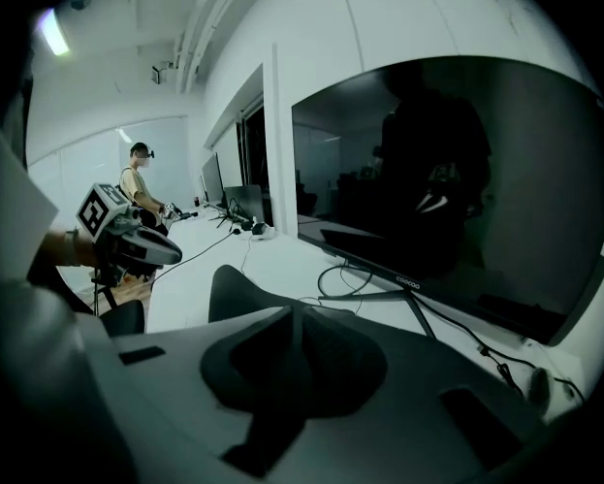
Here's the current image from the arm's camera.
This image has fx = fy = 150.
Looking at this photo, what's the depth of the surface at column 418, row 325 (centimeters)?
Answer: It's 24.1cm away.
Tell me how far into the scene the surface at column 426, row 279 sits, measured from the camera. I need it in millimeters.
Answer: It's roughly 197mm from the lens.
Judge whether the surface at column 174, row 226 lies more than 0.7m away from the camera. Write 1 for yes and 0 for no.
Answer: 1
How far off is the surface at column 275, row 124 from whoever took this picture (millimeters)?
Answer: 623mm or so.
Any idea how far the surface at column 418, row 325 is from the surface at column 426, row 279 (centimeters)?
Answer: Close to 13.1cm.
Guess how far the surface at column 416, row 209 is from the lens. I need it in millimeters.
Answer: About 183mm from the camera.
